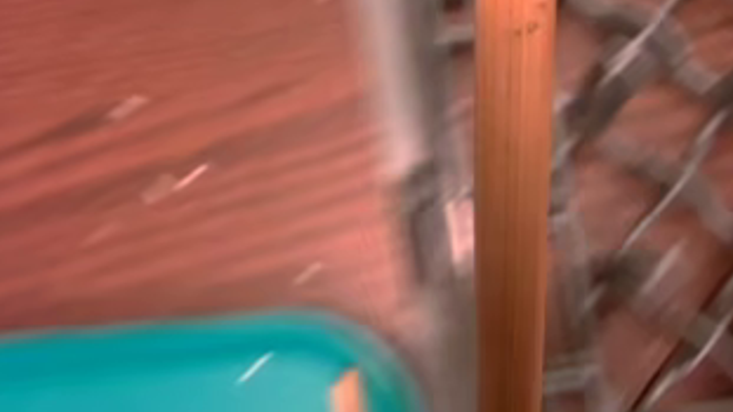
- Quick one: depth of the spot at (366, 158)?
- 289 millimetres.
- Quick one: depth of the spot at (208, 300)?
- 291 millimetres.
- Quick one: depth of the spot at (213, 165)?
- 297 millimetres.
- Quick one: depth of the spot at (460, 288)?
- 182 millimetres.
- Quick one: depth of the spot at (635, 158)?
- 261 millimetres.
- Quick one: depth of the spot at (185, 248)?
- 295 millimetres.
